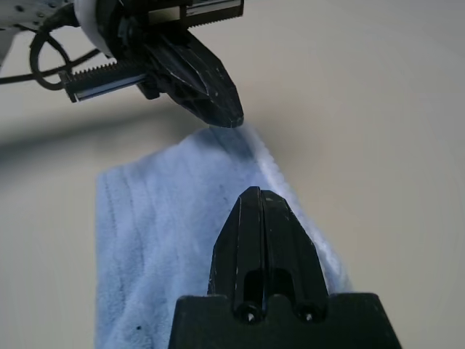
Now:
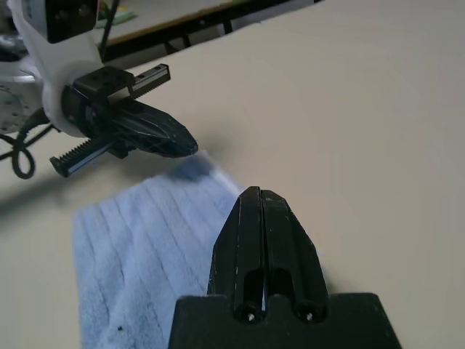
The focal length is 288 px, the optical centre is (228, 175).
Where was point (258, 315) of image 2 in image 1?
on the gripper
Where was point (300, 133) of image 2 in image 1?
[352, 139]
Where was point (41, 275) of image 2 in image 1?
[58, 238]
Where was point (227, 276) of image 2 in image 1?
on the gripper
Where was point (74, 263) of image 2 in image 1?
[92, 233]
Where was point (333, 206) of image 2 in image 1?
[379, 239]
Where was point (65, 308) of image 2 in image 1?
[79, 282]
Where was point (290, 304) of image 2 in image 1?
on the gripper
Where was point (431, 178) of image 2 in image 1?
out of view
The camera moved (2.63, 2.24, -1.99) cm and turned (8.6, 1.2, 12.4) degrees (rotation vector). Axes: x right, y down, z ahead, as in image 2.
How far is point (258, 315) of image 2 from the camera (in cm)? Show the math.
In image 1: it moves with the camera, so can't triangulate
Estimated depth ≈ 6.7 cm
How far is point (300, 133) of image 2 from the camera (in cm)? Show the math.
In image 1: (352, 139)
Lens distortion: small
Corrected for the turn = (352, 139) rotated by (-8.6, -1.2, -12.4) degrees = (338, 158)
Shift in x = 338 - 300 = 38 px
Pixels from centre = 338 - 228 = 110 px
Depth = (focal length · move right - pixels from centre · move ahead) / shift = (288 · 2.63 - 110 · (-1.99)) / 38 = (757.44 - (-218.9)) / 38 = 976.34 / 38 = 25.7 cm
